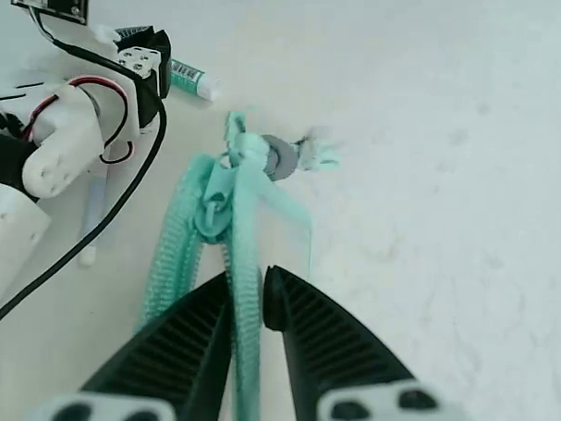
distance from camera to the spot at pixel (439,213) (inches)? 12.5 in.
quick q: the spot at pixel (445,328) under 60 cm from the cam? Yes.
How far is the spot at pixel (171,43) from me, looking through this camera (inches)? 14.3 in.
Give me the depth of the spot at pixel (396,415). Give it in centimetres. 7.5 cm.
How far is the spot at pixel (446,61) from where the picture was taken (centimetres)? 33.9 cm.
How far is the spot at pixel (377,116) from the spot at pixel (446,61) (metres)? 0.071 m.
